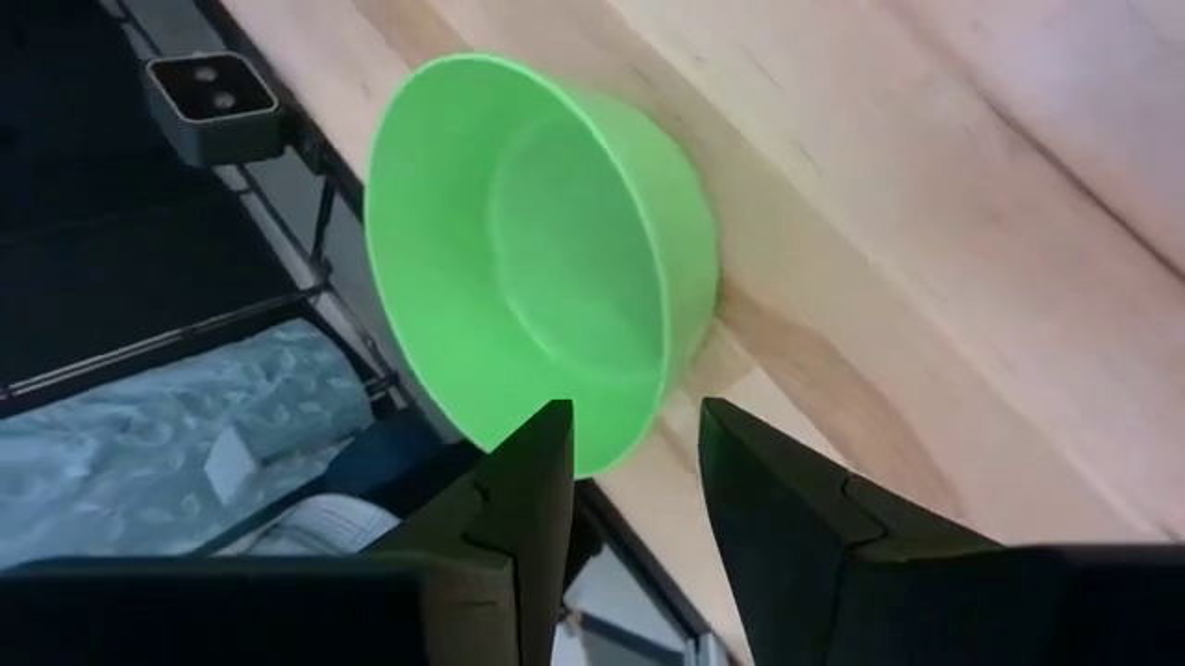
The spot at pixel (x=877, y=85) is 0.000 metres above the work surface.
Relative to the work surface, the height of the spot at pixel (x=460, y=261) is 0.018 metres.
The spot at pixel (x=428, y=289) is 0.032 metres above the work surface.
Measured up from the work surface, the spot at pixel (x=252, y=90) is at 0.017 metres.
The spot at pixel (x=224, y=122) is 0.036 metres above the work surface.
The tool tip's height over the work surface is 0.073 metres.
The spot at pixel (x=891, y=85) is 0.000 metres above the work surface.
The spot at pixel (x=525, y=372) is 0.016 metres above the work surface.
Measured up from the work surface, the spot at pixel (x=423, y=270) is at 0.032 metres.
